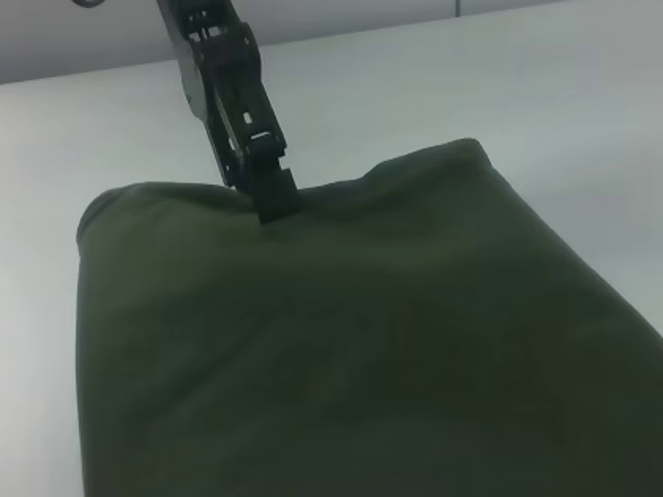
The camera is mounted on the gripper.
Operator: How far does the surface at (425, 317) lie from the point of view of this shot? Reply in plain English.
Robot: The range from the camera to the surface at (425, 317) is 38.2cm.
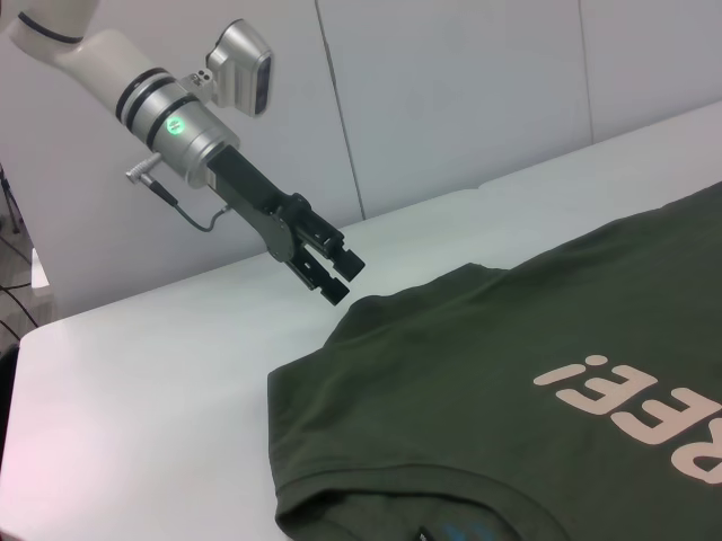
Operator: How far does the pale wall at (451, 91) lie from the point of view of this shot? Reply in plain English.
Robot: The range from the camera to the pale wall at (451, 91) is 93.8cm.
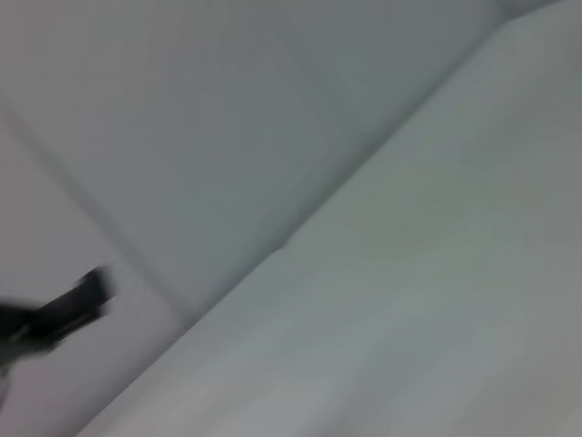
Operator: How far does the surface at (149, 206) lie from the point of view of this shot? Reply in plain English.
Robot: The range from the camera to the surface at (149, 206) is 94.4cm.
